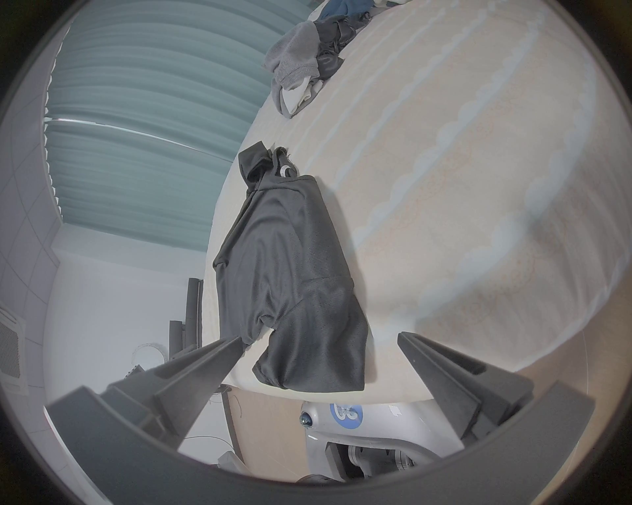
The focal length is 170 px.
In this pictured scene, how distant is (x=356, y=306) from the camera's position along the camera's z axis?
0.129 m

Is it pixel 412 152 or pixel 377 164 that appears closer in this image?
pixel 412 152

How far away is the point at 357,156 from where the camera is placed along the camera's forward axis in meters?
0.161

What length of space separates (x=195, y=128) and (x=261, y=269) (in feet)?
5.522

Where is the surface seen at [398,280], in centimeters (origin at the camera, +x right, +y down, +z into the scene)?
(5.8, 2.0, 11.1)

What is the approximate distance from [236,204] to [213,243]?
0.498m

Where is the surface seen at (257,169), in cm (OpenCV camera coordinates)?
(-12.6, -18.0, 33.6)

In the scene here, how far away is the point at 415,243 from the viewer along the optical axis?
10.5 cm

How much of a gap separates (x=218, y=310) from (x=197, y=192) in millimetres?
1692

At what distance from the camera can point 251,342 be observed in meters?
0.267

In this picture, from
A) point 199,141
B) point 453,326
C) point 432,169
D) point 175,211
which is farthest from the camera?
point 175,211

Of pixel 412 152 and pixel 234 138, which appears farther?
pixel 234 138

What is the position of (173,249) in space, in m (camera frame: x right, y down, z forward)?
(-2.182, -0.046, 2.158)

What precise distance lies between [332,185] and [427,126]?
113 mm

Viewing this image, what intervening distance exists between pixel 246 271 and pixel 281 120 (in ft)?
1.362

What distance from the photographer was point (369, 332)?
0.394 ft

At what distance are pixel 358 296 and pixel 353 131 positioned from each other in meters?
0.184

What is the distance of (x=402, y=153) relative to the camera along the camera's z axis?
121mm

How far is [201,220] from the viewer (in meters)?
1.946

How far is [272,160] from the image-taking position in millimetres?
340

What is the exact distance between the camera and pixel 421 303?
0.312 ft

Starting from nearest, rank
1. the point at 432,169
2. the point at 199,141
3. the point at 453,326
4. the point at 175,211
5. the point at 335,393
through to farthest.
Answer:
the point at 453,326
the point at 432,169
the point at 335,393
the point at 199,141
the point at 175,211

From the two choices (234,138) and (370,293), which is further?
(234,138)
